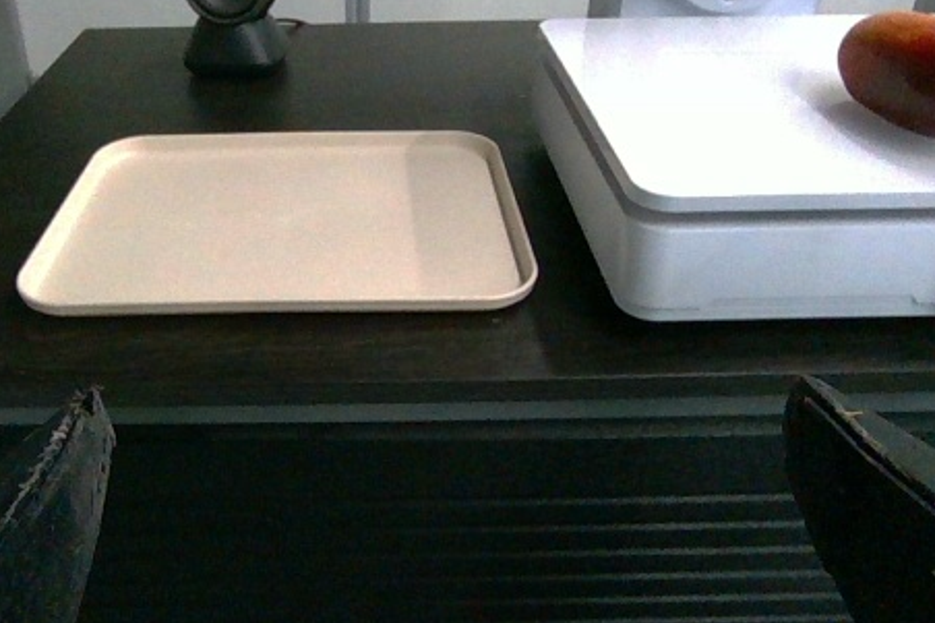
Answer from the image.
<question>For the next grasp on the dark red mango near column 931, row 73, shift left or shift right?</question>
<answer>Right</answer>
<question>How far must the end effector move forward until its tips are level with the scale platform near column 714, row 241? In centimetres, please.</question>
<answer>26.6 cm</answer>
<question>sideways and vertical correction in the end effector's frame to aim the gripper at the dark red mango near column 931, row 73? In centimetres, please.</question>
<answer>Right 27.5 cm, down 7.4 cm</answer>
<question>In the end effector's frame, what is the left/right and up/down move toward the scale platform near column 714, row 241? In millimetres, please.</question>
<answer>Right 159 mm, down 139 mm</answer>
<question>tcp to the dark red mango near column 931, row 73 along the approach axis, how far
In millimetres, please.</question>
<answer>319 mm</answer>
